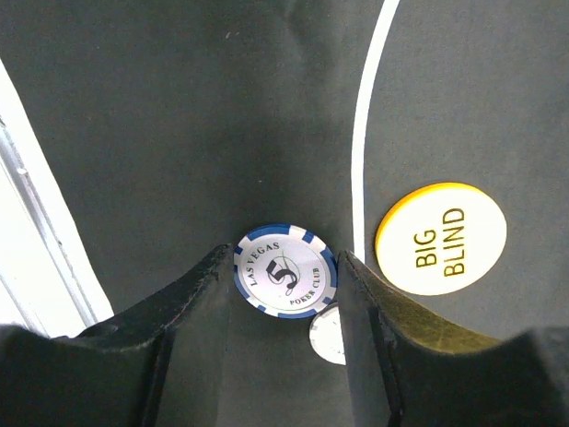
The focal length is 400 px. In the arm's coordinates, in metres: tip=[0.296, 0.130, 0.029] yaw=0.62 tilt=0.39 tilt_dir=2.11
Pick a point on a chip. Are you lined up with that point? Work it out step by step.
Chip: at (283, 258)
Going straight down, the gripper lands at: (284, 256)
Offset right in the picture ~ -0.001 m
Offset up in the picture ~ 0.003 m
Picture right, in the arm's axes = (cos(yaw), sin(yaw)) = (cos(0.62), sin(0.62)) = (0.814, 0.581)
Picture up, in the arm's axes = (-sin(yaw), cos(yaw)) = (-0.581, 0.814)
Move = offset right * picture right + offset up * picture up = -0.001 * (0.814, 0.581) + 0.003 * (-0.581, 0.814) = (-0.003, 0.002) m
Goal = tip + move = (0.296, 0.130) + (-0.003, 0.002) = (0.293, 0.132) m
Length of the move = sqrt((-0.003)**2 + 0.002**2) = 0.004 m
Lined up (within 0.02 m)? 0.004 < 0.02, so yes
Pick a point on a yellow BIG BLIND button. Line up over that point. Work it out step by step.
Yellow BIG BLIND button: at (440, 240)
Going straight down, the gripper lands at: (284, 256)
Offset right in the picture ~ 0.060 m
Offset up in the picture ~ 0.004 m
Picture right, in the arm's axes = (cos(yaw), sin(yaw)) = (cos(0.62), sin(0.62)) = (0.814, 0.581)
Picture up, in the arm's axes = (-sin(yaw), cos(yaw)) = (-0.581, 0.814)
Move = offset right * picture right + offset up * picture up = 0.060 * (0.814, 0.581) + 0.004 * (-0.581, 0.814) = (0.047, 0.038) m
Goal = tip + move = (0.296, 0.130) + (0.047, 0.038) = (0.343, 0.168) m
Length of the move = sqrt(0.047**2 + 0.038**2) = 0.060 m
Lined up before the move (within 0.02 m)? 0.060 >= 0.02, so no
